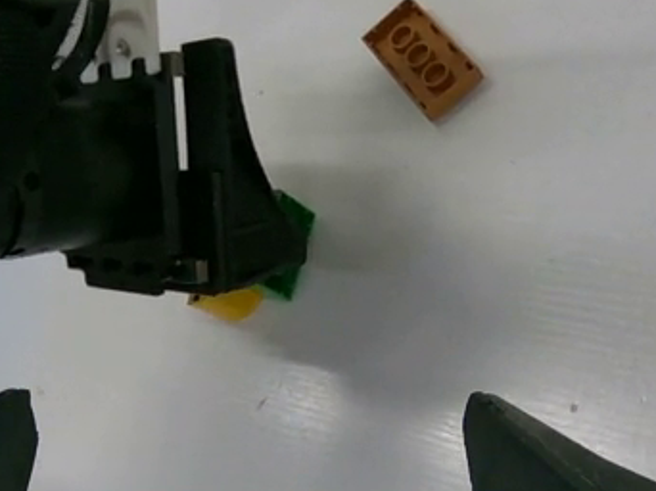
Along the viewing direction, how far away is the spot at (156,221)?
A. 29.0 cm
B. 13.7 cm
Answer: A
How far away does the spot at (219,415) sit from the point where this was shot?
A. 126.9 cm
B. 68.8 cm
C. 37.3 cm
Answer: C
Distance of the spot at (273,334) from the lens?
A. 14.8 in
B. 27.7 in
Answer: A
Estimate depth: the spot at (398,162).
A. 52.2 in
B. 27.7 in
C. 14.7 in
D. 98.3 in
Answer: C
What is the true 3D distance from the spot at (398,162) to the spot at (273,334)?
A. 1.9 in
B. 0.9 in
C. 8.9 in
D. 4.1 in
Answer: D
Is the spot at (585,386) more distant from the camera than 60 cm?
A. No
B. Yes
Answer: A
